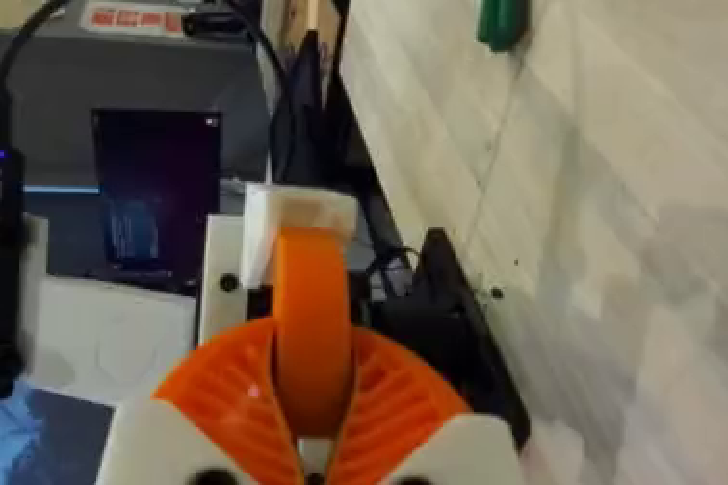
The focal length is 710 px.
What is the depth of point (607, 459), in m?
0.340
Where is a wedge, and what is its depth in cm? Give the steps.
Location: (312, 331)
Endpoints: (276, 331), (353, 331)
Span in the image = 353 - 276 = 77 px
Real span ≈ 2.0 cm
Depth = focal length · real span / span in the image = 710 · 2.0 / 77 = 18.4 cm
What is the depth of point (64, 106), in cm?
348.9
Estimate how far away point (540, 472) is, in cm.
40.4
